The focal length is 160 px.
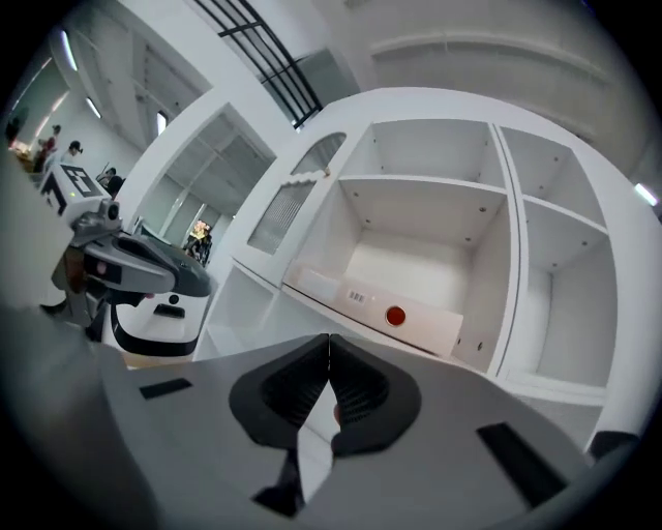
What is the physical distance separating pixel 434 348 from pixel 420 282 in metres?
0.281

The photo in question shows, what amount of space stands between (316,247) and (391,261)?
9.60 inches

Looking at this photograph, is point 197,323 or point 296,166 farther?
point 197,323

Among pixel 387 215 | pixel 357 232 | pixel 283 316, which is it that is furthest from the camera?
pixel 357 232

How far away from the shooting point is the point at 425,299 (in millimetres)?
387

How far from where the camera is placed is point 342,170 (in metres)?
0.377

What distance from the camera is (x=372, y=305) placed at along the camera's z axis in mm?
215

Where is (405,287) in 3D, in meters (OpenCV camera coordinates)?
(0.211, 0.070, 0.424)

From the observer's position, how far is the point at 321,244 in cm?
39.1

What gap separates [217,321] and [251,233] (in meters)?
0.332

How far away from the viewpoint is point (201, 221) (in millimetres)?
4017

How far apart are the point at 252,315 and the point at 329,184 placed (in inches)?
21.46

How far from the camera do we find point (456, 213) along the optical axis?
28.7 cm

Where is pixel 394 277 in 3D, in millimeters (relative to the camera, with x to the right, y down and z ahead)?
(185, 45, 448)

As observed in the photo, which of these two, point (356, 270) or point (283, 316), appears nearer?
point (283, 316)

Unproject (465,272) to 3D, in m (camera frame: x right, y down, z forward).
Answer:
(0.368, 0.027, 0.355)

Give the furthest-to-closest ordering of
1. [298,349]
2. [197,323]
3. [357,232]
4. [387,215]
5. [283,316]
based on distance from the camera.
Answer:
[197,323] → [357,232] → [387,215] → [283,316] → [298,349]

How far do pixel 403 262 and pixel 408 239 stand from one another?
3.07 inches

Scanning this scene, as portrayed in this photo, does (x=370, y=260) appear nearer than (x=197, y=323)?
Yes

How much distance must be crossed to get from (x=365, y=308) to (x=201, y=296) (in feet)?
3.069

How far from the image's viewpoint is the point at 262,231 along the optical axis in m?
0.437

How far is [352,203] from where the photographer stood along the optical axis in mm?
445

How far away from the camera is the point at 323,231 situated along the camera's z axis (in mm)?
384
